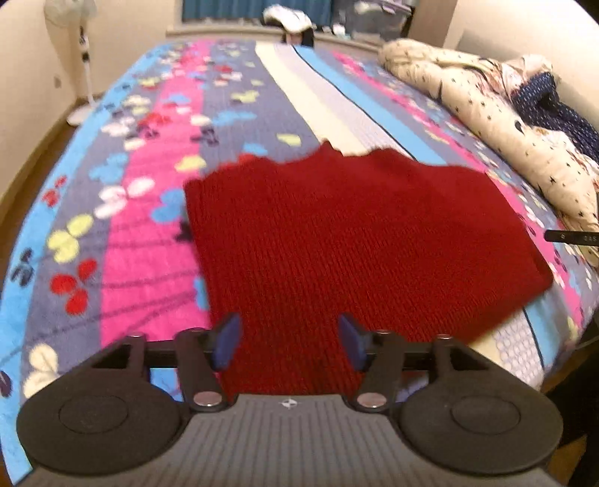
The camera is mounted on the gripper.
Could you estimate how far the spot at pixel (x=479, y=199) is from the camera? Answer: Roughly 38 cm.
Could you estimate how far the spot at pixel (x=453, y=42) is from the camera? Answer: Roughly 162 cm.
Could you estimate how far the folded red knit garment located at (x=356, y=240) is from the camera? Answer: Roughly 27 cm.
Could you estimate how far the spot at pixel (x=334, y=25) is from the camera? Answer: Roughly 180 cm.
Could you estimate how far the spot at pixel (x=144, y=318) is from the camera? Answer: Roughly 21 cm.
Could you estimate how far the spot at pixel (x=407, y=109) is from the camera? Answer: Roughly 78 cm.
Estimate the camera's range to the spot at pixel (x=506, y=332). Answer: Roughly 25 cm.
